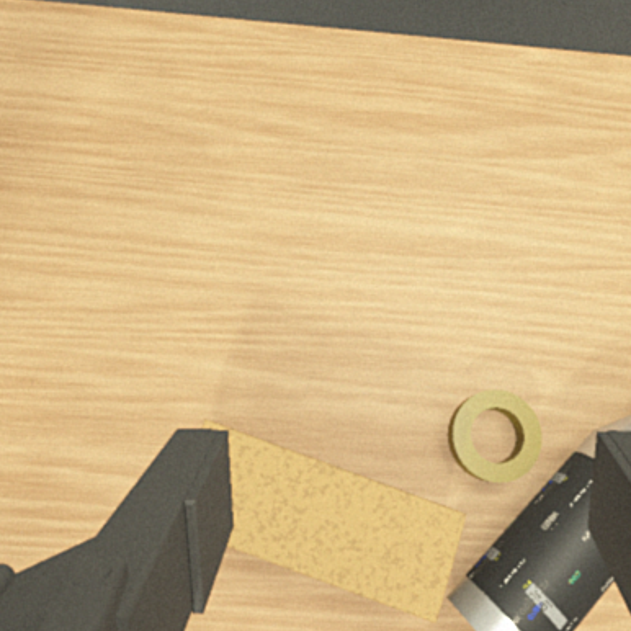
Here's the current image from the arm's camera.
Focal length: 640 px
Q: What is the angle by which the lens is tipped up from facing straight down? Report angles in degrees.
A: 13 deg.
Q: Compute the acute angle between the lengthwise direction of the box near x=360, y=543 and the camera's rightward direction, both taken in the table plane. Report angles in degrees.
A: 21 deg.
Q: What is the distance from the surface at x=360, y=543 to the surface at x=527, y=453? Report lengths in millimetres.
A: 116 mm.
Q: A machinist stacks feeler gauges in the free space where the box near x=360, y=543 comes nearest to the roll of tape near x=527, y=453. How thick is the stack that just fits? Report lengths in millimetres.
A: 23 mm.
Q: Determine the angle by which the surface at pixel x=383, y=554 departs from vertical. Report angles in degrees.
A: 90 deg.
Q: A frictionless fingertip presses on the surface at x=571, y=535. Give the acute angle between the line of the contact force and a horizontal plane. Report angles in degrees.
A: 69 deg.
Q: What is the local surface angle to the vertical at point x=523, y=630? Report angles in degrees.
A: 87 deg.
